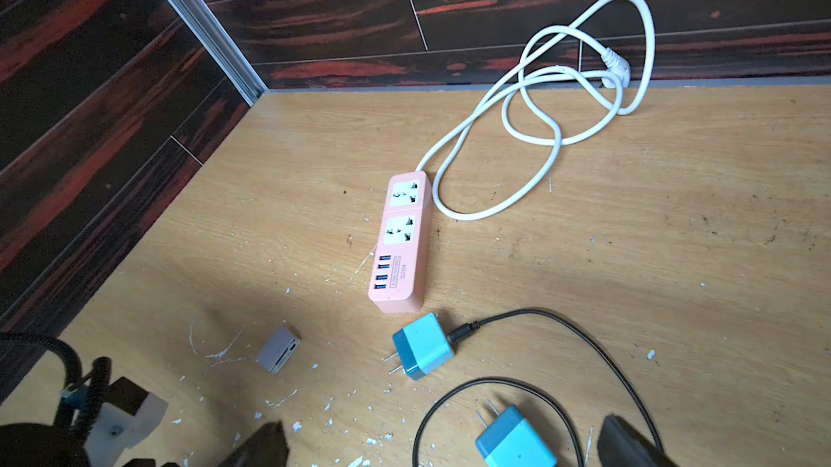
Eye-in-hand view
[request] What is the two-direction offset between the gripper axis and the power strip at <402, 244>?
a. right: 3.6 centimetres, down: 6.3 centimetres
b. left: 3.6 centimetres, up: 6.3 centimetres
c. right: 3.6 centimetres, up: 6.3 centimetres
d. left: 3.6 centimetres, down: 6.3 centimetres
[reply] d.
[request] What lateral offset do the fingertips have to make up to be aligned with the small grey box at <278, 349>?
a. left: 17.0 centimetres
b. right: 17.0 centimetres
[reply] a.
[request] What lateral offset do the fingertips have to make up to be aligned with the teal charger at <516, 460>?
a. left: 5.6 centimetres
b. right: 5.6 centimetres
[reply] b.
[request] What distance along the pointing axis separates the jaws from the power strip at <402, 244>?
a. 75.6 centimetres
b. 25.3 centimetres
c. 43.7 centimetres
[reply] b.
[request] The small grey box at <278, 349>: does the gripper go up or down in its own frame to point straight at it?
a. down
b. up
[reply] a.
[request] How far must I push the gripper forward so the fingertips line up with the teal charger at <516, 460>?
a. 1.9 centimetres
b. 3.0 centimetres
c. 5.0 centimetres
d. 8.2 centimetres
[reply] d.
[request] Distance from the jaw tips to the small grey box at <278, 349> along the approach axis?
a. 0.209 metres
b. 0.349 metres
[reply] a.
